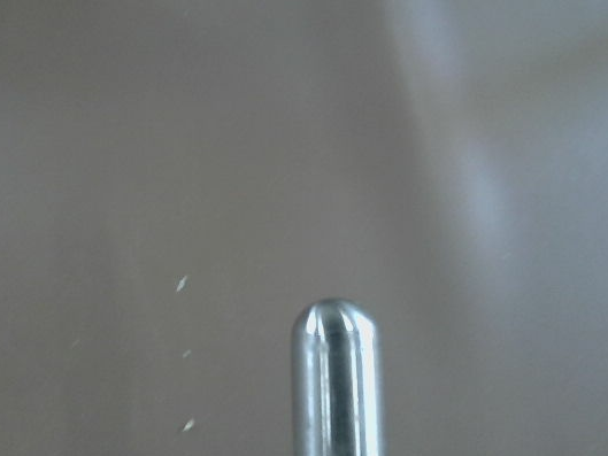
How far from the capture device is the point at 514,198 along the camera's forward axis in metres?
0.387

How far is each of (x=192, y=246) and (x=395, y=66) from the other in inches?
8.50

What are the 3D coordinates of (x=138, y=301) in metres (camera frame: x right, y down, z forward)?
(-0.097, 0.043, 0.313)

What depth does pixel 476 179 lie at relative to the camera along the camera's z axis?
1.273ft

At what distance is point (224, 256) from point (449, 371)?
155mm

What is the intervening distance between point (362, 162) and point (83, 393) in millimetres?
229

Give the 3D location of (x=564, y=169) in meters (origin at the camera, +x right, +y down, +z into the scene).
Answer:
(0.197, -0.044, 0.405)

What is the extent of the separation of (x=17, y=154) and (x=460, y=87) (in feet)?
1.056

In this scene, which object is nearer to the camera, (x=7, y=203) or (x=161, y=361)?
(x=161, y=361)

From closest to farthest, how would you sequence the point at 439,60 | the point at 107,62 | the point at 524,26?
the point at 107,62
the point at 439,60
the point at 524,26

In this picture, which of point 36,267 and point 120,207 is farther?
point 120,207

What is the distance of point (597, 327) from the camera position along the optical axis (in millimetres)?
354

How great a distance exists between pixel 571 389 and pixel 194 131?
0.296 metres

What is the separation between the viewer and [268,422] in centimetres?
29.7

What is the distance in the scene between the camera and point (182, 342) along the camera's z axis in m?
0.307

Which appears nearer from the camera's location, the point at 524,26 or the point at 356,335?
the point at 356,335

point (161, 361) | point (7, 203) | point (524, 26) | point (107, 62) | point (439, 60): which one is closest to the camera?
point (161, 361)

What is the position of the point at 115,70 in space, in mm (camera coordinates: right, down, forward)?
(-133, -111, 377)

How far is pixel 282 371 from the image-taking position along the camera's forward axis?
309 mm

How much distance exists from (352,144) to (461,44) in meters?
0.142

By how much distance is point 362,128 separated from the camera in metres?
0.391

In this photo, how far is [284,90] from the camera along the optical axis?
15.47 inches

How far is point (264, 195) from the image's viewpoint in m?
0.356
